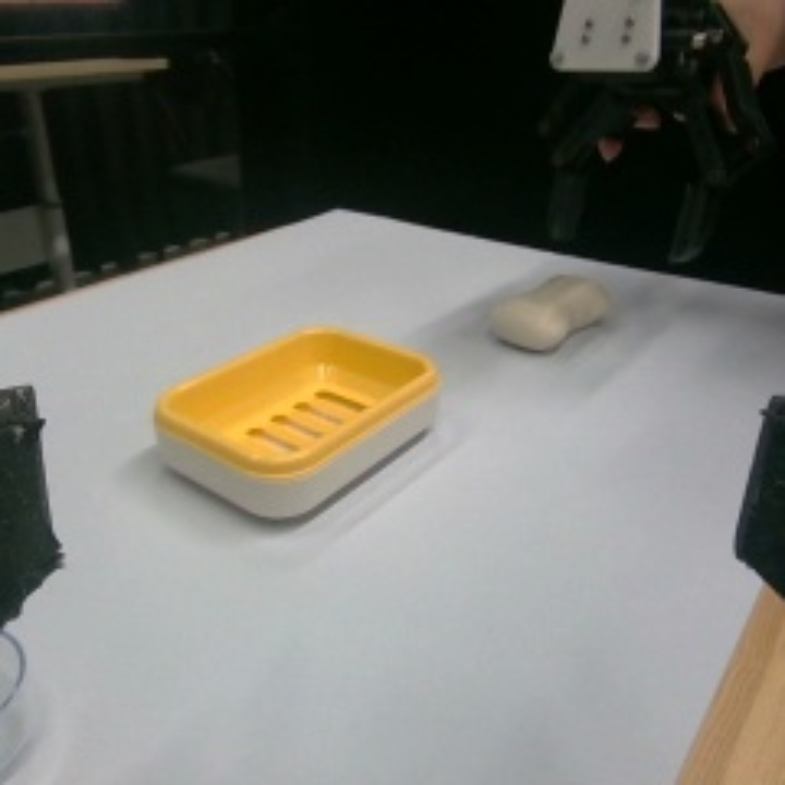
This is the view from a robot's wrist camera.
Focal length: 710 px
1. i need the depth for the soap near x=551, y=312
44.8 centimetres.
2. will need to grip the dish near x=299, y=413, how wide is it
13.7 centimetres.
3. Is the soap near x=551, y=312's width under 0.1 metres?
Yes.
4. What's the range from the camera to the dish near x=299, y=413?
37.3 centimetres.
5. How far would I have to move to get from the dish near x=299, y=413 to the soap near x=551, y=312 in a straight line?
18.4 centimetres.
